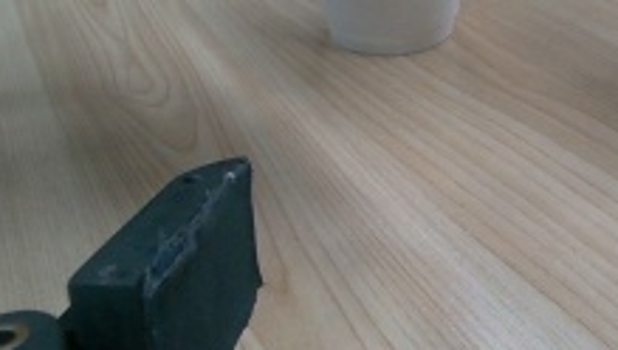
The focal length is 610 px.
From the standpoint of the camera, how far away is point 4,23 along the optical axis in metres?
0.341

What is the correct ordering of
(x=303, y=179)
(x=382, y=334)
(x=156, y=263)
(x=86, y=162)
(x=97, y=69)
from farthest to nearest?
(x=97, y=69)
(x=86, y=162)
(x=303, y=179)
(x=382, y=334)
(x=156, y=263)

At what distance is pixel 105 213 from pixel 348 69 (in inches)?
4.43

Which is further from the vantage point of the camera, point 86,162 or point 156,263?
point 86,162

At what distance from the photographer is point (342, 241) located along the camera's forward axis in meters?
0.183

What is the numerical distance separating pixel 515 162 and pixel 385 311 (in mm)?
75

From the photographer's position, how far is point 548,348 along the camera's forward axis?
14.4cm

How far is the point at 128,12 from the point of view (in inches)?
13.25

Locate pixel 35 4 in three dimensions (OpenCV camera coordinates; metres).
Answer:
(-0.145, -0.092, 0.358)

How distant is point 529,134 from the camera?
21.1 cm

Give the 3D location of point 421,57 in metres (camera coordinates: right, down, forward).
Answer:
(0.050, -0.052, 0.265)

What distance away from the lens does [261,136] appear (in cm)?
23.2

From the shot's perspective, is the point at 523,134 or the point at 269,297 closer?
the point at 269,297

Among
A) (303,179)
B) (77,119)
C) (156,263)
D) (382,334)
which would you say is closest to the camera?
(156,263)

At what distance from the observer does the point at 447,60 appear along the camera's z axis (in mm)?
259

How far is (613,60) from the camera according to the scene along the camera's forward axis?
0.243 meters

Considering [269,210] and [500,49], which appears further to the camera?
[500,49]

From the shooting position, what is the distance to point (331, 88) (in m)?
0.252

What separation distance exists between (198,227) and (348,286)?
94 millimetres

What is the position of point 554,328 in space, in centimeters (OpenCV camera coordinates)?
(6.2, 3.9, 14.8)

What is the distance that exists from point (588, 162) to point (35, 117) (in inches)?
8.35

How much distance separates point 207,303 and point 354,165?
13.2 cm
